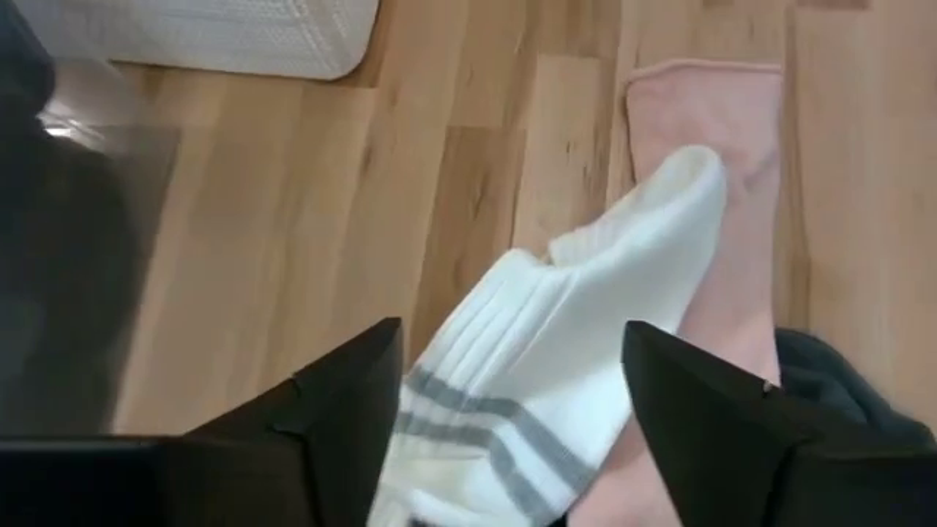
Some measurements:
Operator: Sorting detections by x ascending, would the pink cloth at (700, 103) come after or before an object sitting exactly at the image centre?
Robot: after
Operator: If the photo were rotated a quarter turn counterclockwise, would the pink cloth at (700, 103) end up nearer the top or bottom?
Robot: top
